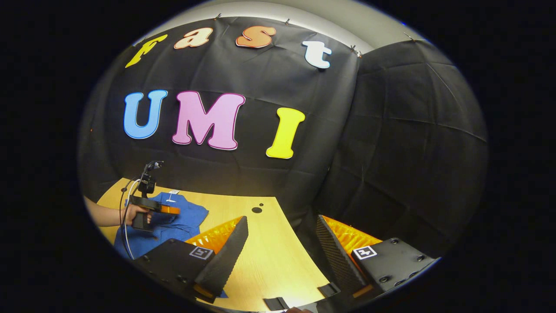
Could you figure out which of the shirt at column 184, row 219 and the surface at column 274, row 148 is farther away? surface at column 274, row 148
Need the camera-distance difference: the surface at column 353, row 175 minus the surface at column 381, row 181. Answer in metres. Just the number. 0.180
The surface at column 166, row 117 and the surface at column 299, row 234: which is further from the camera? surface at column 299, row 234
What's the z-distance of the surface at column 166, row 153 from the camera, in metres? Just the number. 0.586
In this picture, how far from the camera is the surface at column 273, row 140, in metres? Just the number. 0.754
